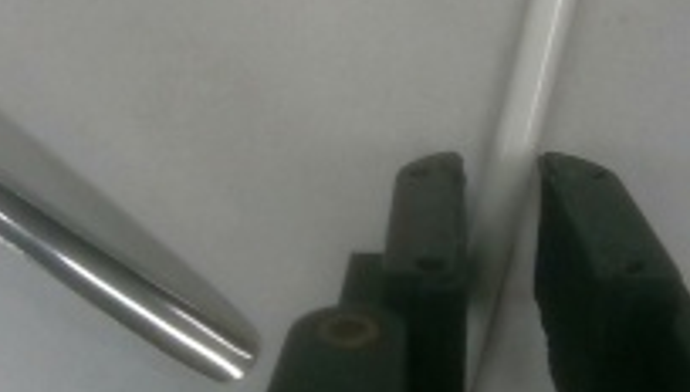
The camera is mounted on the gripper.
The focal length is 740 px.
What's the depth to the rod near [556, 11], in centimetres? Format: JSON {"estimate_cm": 10.6}
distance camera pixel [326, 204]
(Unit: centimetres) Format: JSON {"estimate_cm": 11.8}
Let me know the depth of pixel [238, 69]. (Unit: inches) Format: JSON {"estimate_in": 4.6}
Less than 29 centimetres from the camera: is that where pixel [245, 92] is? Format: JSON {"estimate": true}
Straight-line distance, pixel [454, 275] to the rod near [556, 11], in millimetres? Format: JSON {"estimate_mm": 54}
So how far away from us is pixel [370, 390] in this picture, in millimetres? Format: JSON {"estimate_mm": 61}
